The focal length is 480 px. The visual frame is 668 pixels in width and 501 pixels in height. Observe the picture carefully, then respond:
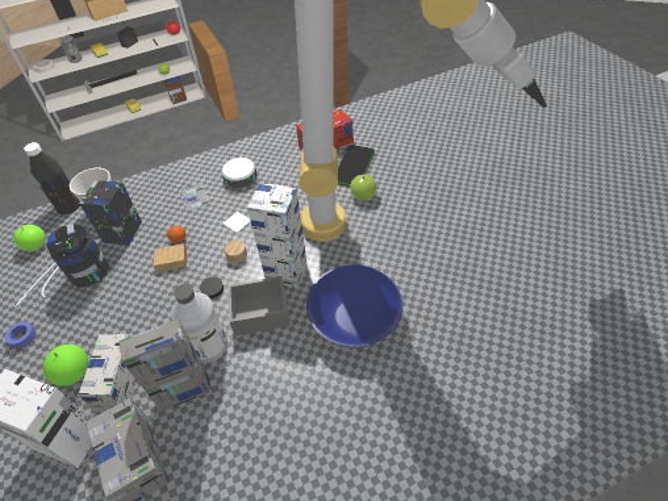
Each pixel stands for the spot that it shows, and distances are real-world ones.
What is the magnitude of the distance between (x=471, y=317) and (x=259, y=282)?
1.317 ft

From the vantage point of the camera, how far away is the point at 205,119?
271.6 cm

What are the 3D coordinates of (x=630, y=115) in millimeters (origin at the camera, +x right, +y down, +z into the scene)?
(773, -354, 1275)

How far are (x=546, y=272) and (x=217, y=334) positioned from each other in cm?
64.0

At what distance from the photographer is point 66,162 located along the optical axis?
8.277ft

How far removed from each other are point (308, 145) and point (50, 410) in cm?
58.0

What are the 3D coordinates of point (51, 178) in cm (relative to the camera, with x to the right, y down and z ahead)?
(-63.3, -16.2, 105.4)

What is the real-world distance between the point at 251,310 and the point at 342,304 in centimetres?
17.6

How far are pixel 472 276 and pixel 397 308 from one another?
0.184 m

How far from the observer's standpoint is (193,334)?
0.797 m

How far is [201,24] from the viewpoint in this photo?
2593mm

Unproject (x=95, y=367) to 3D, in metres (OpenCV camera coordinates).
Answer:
(-0.392, 0.192, 0.788)

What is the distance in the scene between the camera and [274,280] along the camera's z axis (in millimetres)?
928

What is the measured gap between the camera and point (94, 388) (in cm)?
76.5

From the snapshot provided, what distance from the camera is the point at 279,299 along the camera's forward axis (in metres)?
0.951

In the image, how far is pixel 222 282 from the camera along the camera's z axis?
987 mm

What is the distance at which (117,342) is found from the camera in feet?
2.676

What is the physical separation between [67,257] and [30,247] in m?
0.192
